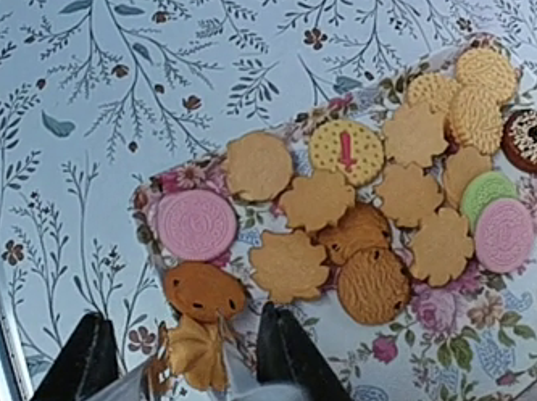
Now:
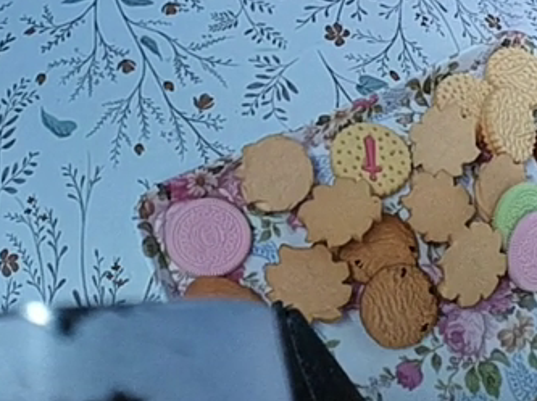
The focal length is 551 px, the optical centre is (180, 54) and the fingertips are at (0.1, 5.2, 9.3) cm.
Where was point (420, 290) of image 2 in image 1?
[392, 271]
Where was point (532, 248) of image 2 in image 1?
[498, 233]
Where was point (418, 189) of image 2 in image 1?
[390, 179]
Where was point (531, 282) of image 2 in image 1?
[498, 264]
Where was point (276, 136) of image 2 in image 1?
[258, 132]
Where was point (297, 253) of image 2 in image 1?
[278, 238]
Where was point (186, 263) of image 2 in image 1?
[177, 249]
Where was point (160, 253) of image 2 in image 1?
[153, 240]
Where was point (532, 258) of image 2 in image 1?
[499, 242]
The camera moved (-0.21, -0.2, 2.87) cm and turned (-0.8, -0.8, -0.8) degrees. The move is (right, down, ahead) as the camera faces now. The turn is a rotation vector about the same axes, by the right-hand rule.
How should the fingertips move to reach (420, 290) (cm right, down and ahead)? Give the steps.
Same point in image 1: (392, 271)
Lens distortion: too large to triangulate
Estimated depth: about 23.7 cm
Right of the camera: about 11.8 cm
Down from the camera: about 11.7 cm
Offset = (right, down, depth) - fingertips = (11.8, 11.7, 23.7) - (0.1, 5.2, 9.3) = (11.7, 6.5, 14.4) cm
Between the fingers? no
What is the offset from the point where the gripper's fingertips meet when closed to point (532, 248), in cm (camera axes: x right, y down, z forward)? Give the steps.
Same point in image 1: (498, 233)
Lens distortion: too large to triangulate
Estimated depth: about 23.7 cm
Right of the camera: about 18.6 cm
Down from the camera: about 10.3 cm
Offset = (right, down, depth) - fingertips = (18.6, 10.3, 23.7) - (0.1, 5.2, 9.3) = (18.5, 5.1, 14.4) cm
Between the fingers? no
